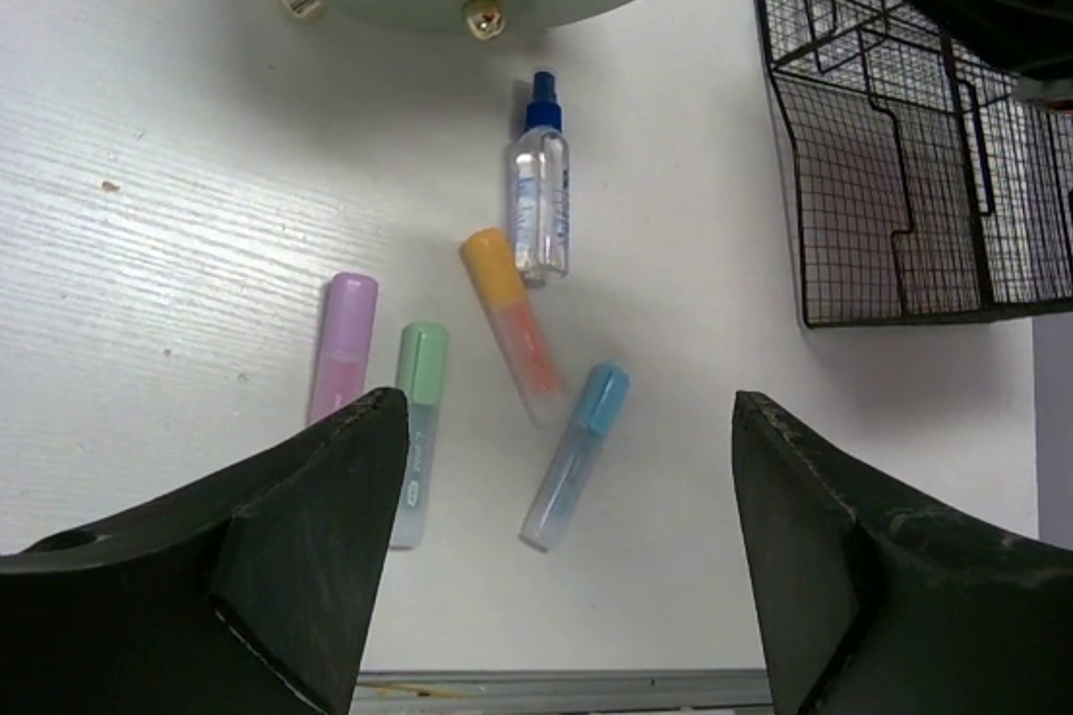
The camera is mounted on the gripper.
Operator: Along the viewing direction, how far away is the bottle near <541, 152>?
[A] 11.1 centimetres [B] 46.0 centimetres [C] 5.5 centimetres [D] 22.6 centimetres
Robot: B
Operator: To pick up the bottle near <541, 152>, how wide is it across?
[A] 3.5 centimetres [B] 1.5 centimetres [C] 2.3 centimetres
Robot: A
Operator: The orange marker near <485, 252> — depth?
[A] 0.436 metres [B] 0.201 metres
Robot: A
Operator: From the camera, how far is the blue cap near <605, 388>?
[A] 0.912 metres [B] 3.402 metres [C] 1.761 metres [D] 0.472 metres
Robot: D
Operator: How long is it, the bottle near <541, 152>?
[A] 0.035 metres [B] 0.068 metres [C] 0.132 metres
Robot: C
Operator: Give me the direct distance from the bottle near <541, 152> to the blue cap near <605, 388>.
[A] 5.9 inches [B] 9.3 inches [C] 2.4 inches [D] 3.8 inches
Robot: A
